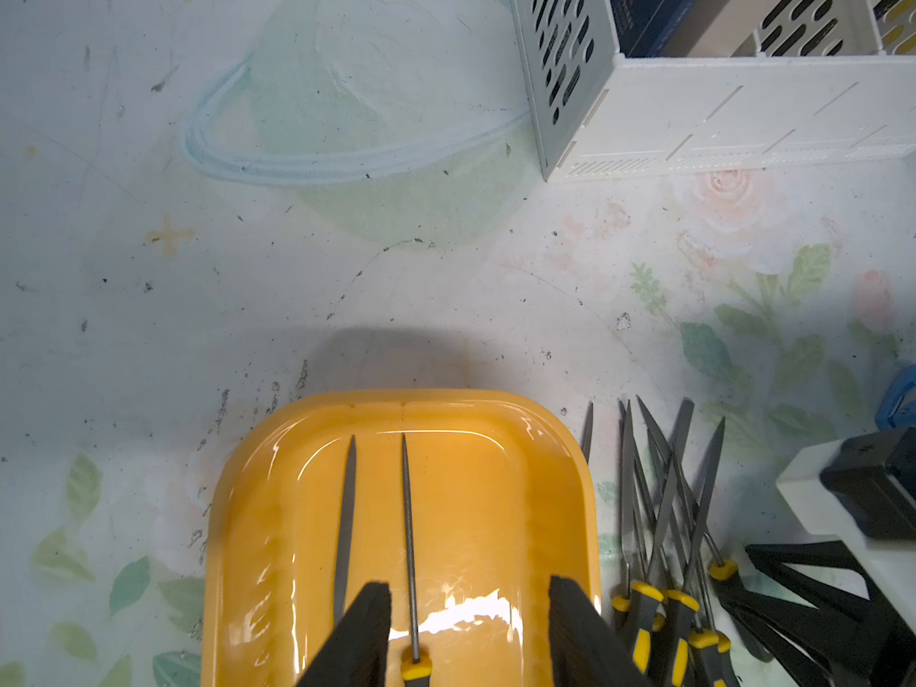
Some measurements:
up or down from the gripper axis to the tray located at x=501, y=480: Down.
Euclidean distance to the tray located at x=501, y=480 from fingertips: 14.6 centimeters.
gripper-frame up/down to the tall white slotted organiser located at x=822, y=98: 11.9 centimeters up.
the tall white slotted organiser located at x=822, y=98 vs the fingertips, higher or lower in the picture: Higher.
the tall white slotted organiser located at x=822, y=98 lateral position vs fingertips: 21.3 centimeters right.
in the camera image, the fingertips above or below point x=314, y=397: Below.
